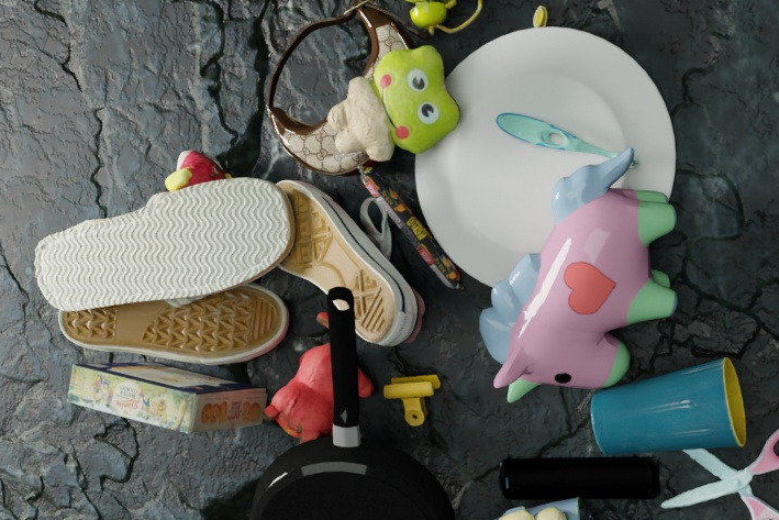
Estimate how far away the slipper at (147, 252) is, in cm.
99.2
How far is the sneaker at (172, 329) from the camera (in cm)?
105.8
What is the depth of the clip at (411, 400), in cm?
99.7
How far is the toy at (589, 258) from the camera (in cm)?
88.2
